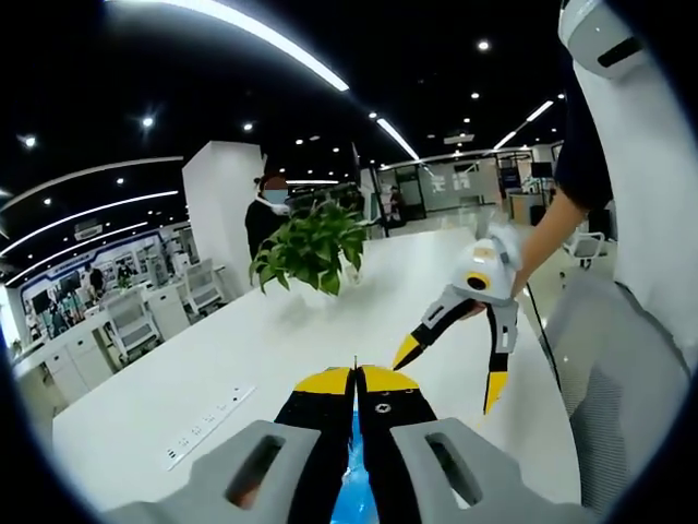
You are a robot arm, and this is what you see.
[request] how far away is the spot at 484,359 from the camera in this shot
Measure in inches. A rough figure will do.
[reply] 14
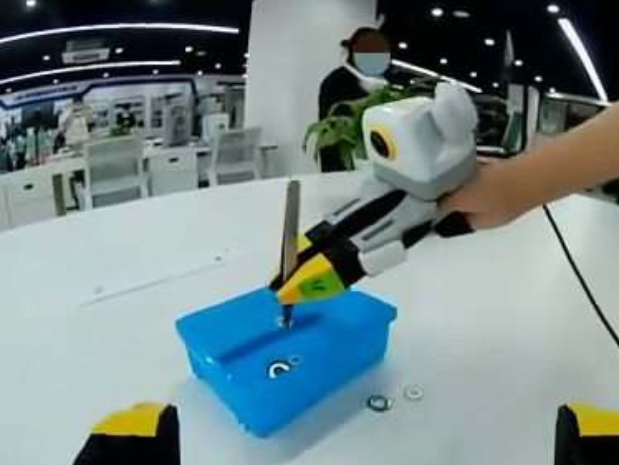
[request] how far away is the spot at 403,373 from the camera in this shot
Measure in inches. A rough figure will do.
[reply] 11
